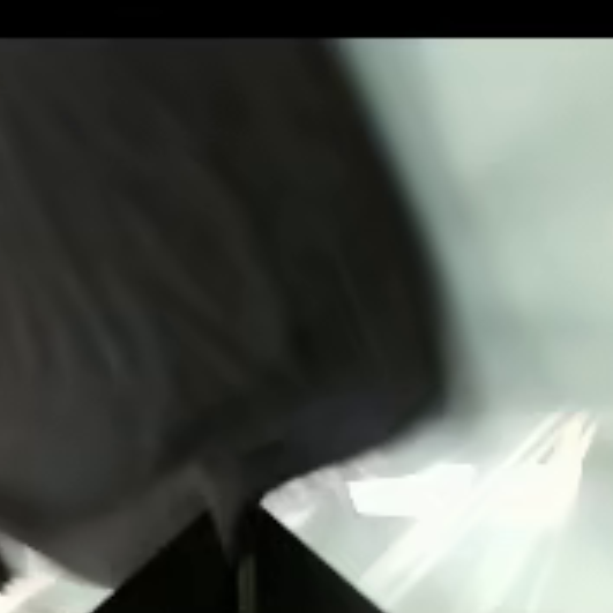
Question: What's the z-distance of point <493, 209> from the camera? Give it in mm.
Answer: 149 mm.

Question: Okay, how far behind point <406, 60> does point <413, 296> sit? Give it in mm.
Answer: I'd say 25 mm.

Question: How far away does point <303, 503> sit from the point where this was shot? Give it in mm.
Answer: It's 236 mm away.

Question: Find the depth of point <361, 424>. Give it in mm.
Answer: Maybe 201 mm.

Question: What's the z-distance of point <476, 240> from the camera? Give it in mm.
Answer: Maybe 155 mm.

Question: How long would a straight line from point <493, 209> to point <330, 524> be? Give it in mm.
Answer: It comes to 119 mm.

